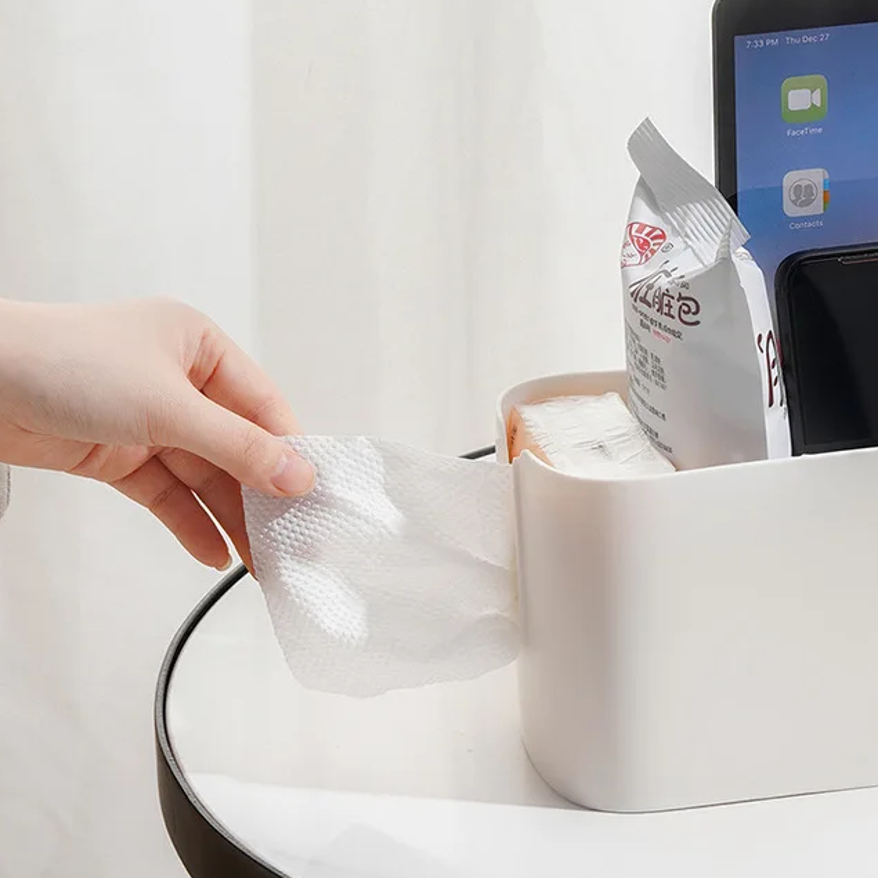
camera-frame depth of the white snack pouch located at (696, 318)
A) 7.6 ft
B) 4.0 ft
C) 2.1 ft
B
